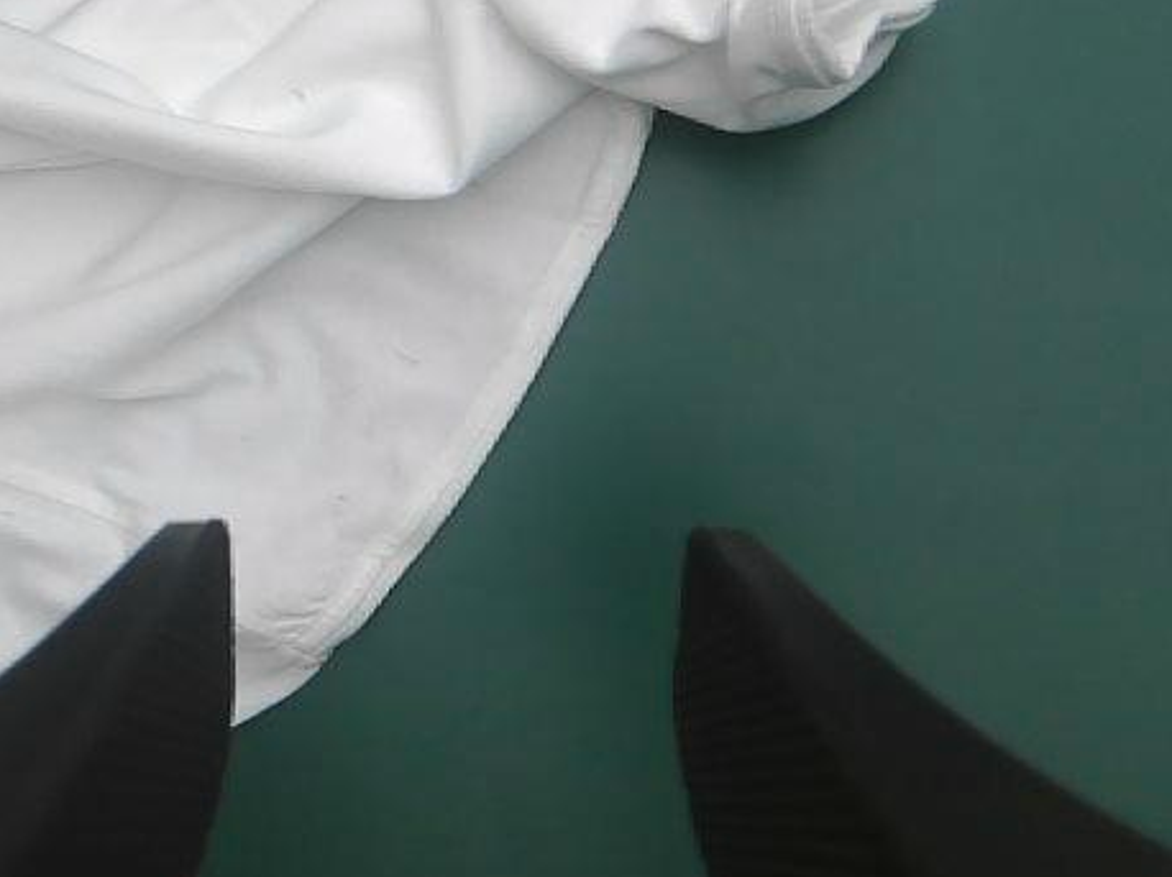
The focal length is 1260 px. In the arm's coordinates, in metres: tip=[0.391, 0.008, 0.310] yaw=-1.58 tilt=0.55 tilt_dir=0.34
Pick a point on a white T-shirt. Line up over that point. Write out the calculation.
White T-shirt: at (208, 226)
Spot straight below the gripper: (617, 531)
Gap right in the image ≈ -0.117 m
Gap up in the image ≈ 0.085 m
Image right, in the arm's axes = (cos(yaw), sin(yaw)) = (cos(-1.58), sin(-1.58)) = (-0.009, -1.000)
Image up, in the arm's axes = (-sin(yaw), cos(yaw)) = (1.000, -0.009)
Move = gap right · image right + gap up · image up = -0.117 · (-0.009, -1.000) + 0.085 · (1.000, -0.009) = (0.086, 0.116) m
Target = tip + move = (0.391, 0.008) + (0.086, 0.116) = (0.477, 0.124) m
Length of the move = √(0.086² + 0.116²) = 0.144 m
Lined up to begin with (within 0.02 m)? 0.144 ≥ 0.02, so no
